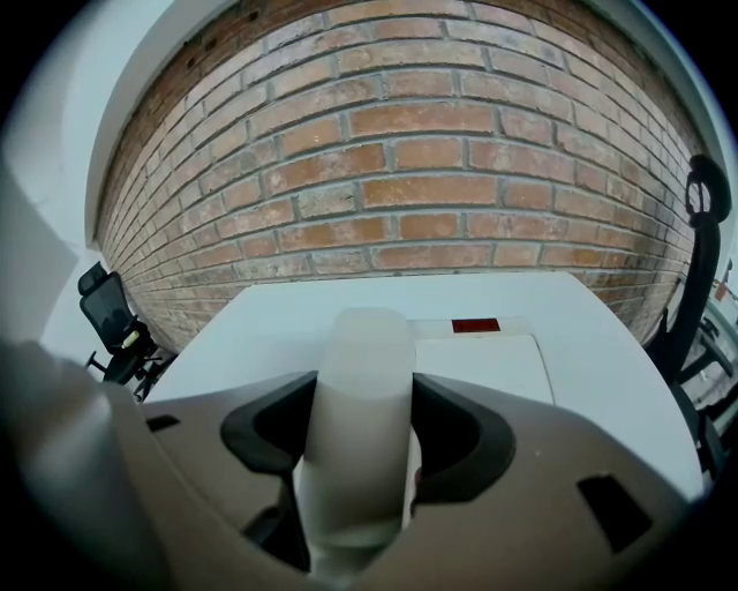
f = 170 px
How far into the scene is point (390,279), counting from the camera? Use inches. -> 13.6 inches
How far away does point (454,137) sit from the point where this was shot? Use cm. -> 19.9 centimetres
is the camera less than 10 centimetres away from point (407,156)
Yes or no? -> no
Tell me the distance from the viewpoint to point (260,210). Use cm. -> 30.6 centimetres
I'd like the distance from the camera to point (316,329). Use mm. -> 260 millimetres
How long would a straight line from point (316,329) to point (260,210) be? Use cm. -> 27.1 centimetres
